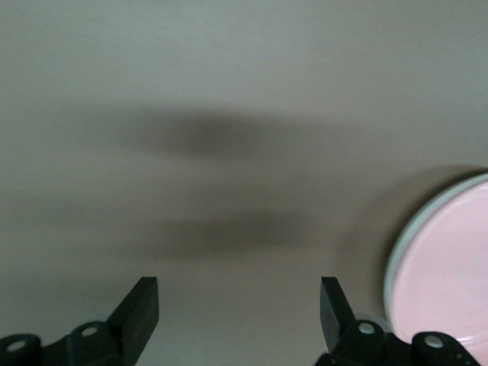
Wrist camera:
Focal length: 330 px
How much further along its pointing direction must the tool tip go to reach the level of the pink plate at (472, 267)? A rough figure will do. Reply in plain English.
Still 14 centimeters.

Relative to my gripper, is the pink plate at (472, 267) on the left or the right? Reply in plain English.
Right, as far as I can tell.

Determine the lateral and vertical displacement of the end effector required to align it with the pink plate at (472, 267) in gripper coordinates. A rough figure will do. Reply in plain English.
Go 21 centimeters right and 5 centimeters down.

